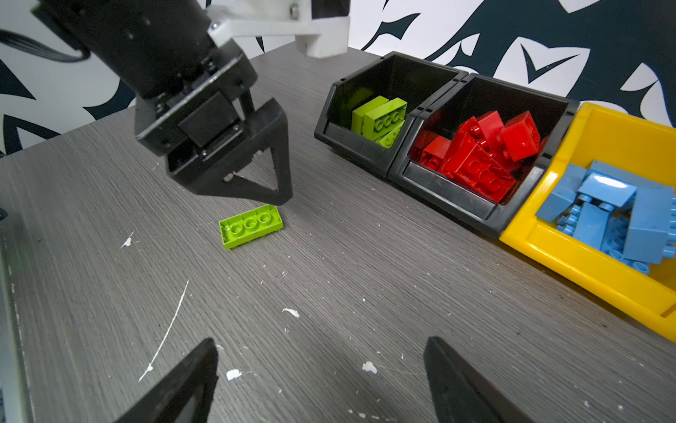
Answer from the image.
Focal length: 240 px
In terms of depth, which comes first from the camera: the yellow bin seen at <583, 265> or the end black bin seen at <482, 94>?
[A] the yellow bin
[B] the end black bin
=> [A] the yellow bin
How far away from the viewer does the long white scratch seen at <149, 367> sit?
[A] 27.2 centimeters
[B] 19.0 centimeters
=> [B] 19.0 centimeters
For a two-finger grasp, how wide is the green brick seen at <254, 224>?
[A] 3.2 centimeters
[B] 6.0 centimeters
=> [A] 3.2 centimeters
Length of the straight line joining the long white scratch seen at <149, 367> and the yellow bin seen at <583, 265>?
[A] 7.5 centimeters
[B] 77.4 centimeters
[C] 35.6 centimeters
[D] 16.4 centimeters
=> [C] 35.6 centimeters
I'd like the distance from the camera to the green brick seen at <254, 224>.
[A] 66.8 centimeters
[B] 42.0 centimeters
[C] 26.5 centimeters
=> [C] 26.5 centimeters
